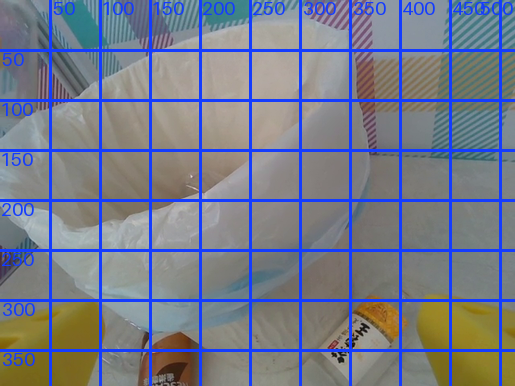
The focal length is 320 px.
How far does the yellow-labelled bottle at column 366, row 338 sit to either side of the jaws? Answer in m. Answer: Right 0.107 metres.
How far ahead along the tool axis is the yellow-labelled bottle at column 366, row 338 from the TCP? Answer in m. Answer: 0.143 metres.
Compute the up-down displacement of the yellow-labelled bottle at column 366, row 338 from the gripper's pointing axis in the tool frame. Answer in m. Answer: Down 0.186 metres.
